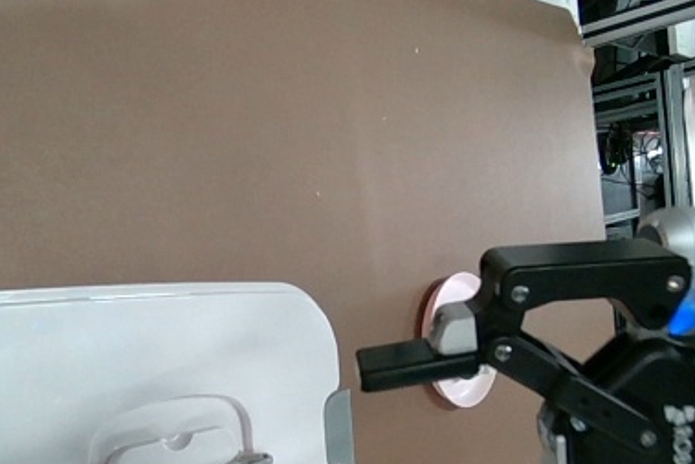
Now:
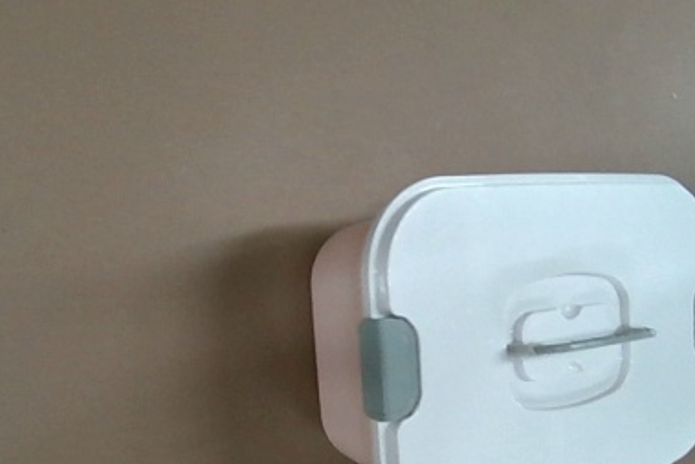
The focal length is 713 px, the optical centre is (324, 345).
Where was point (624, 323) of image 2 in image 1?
[246, 447]
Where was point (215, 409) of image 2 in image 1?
out of view
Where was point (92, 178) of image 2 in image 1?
out of view
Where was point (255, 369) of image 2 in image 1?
out of view
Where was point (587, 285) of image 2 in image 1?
[199, 408]
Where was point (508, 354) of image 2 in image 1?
out of view
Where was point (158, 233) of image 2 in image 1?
out of view
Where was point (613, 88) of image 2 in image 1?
[253, 184]
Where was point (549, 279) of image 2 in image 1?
[148, 407]
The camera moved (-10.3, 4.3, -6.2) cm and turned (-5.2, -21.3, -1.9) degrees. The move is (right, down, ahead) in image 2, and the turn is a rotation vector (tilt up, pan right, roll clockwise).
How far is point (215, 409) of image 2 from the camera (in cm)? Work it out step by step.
Match in image 1: out of view, so can't triangulate
Estimated depth ≈ 55.8 cm
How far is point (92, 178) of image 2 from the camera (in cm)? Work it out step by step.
Match in image 1: out of view, so can't triangulate
Estimated depth ≈ 50.4 cm
